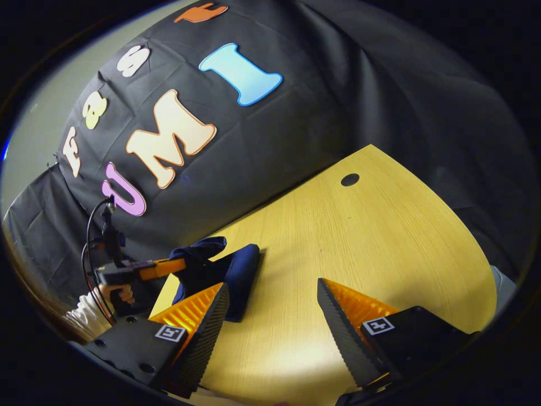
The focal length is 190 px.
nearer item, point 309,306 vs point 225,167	point 309,306
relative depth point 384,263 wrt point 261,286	-14.8 cm
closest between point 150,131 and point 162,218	point 150,131
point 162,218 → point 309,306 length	80.1 cm
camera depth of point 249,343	26.1 cm
